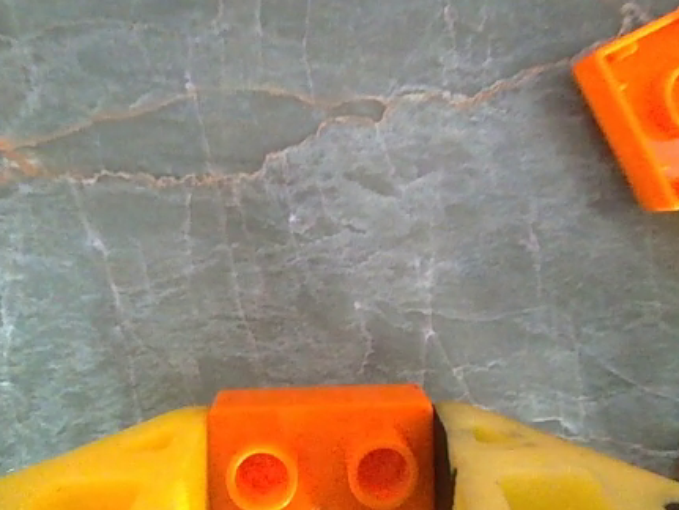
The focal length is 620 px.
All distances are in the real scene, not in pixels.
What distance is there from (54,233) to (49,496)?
0.191 ft

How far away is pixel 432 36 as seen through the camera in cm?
11.9

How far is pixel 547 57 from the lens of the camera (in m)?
0.122

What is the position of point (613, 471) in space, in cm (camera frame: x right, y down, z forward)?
(3.1, 2.4, 7.2)

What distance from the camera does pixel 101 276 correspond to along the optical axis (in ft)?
0.374

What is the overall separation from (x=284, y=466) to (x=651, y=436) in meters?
0.079

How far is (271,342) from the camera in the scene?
0.385 feet

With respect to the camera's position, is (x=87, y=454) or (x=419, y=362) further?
(x=419, y=362)

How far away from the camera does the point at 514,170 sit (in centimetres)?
12.1

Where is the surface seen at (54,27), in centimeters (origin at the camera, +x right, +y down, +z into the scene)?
(-5.4, -4.3, 11.2)

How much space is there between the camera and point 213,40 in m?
0.115

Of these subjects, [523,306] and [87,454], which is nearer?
[87,454]

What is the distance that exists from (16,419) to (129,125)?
58mm

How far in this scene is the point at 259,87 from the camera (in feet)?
0.381

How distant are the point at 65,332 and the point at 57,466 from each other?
45 mm

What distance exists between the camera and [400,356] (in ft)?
0.394

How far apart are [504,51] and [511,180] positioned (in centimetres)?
2.6

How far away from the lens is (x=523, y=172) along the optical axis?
0.399ft

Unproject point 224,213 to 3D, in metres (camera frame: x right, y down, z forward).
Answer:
(-0.022, -0.008, 0.116)

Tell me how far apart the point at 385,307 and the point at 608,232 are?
47 mm

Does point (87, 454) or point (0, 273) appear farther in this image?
point (0, 273)
